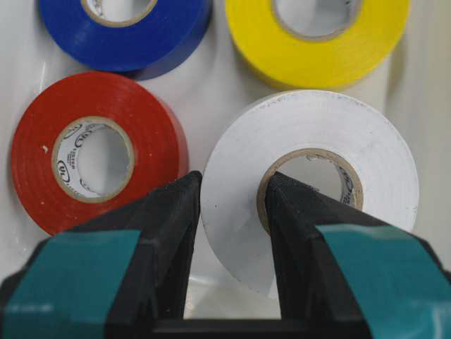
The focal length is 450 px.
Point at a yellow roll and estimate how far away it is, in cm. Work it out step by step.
Position in the image: (290, 61)
Edges: (235, 44), (396, 44)
Size in the image = 396 - 235 = 161 px
Actual size ≈ 6.3 cm
Depth = focal length × actual size / size in the image = 450 × 6.3 / 161 = 17.6 cm
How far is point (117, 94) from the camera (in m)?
0.18
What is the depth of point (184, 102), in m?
0.20
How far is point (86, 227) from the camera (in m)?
0.09
